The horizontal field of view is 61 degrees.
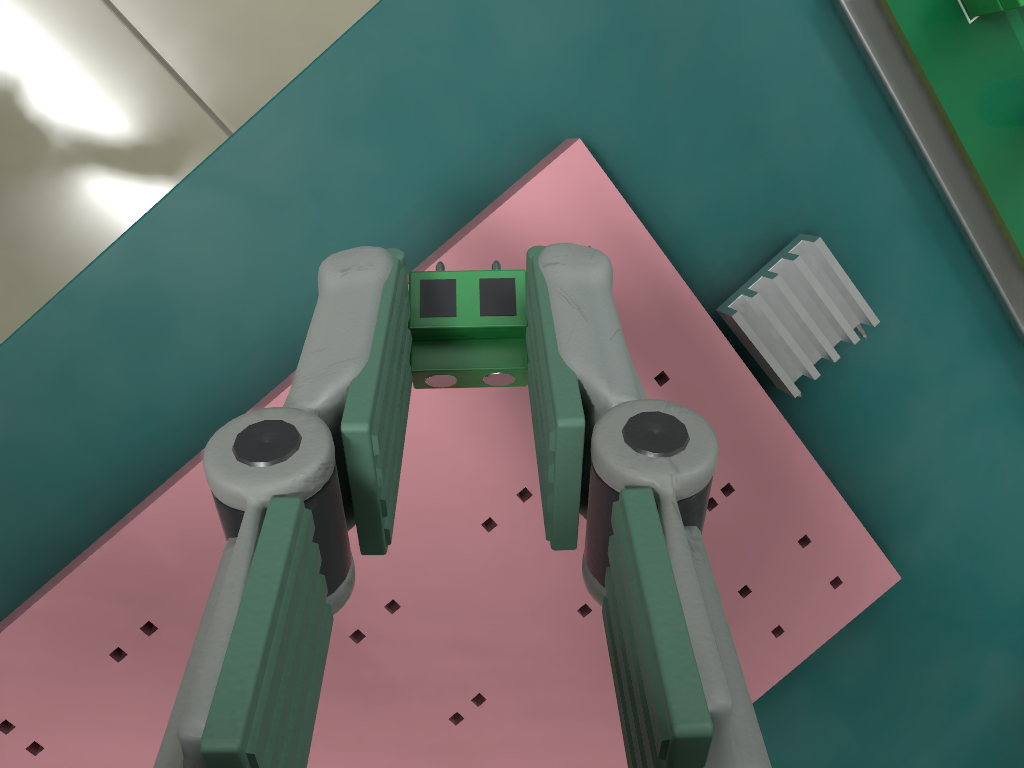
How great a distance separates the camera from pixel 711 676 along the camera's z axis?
79mm

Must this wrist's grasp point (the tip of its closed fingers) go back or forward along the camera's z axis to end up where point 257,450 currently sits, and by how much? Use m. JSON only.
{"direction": "back", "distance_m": 0.036}

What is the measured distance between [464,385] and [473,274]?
1.9cm

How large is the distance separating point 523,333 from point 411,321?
19 mm

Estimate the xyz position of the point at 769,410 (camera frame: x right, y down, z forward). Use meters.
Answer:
(0.069, 0.007, 0.235)

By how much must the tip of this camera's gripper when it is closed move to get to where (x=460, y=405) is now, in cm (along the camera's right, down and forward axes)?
(-0.6, 0.9, 8.1)

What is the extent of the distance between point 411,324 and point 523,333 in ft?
0.062

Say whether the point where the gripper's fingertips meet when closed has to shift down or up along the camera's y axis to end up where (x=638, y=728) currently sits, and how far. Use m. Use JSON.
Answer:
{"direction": "down", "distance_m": 0.039}

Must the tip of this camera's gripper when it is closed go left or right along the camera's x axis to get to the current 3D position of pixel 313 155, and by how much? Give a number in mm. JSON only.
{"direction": "left", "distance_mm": 40}

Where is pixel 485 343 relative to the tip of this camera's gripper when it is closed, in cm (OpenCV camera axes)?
(0.2, -0.3, 1.2)

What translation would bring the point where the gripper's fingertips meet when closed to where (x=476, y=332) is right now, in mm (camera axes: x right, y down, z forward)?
(1, -5, 11)

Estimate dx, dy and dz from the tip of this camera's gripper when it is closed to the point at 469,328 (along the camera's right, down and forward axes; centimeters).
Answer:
(0.0, -0.6, 0.9)

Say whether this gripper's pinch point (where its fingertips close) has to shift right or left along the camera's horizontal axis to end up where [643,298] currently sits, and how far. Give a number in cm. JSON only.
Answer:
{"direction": "right", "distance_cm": 4.0}

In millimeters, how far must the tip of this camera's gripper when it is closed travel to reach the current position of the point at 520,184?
87

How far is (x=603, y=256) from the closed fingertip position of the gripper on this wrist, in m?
0.027

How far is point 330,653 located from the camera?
0.227 meters

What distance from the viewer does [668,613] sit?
0.084 metres

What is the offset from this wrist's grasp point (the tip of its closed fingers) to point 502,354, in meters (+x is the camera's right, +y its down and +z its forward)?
(0.005, -0.001, 0.011)

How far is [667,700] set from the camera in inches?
3.04

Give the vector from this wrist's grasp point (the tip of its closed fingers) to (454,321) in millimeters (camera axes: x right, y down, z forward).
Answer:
(-3, -7, 9)
